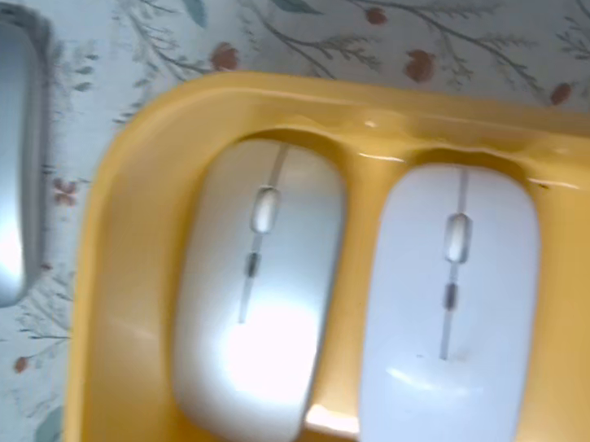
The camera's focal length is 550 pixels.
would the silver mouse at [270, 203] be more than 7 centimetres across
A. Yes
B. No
B
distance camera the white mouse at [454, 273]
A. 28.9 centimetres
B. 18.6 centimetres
B
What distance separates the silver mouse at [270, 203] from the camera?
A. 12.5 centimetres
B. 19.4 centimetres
B
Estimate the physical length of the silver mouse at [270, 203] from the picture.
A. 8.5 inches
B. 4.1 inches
B
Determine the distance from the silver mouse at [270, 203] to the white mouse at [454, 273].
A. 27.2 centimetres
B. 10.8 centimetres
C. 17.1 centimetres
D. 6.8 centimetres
D
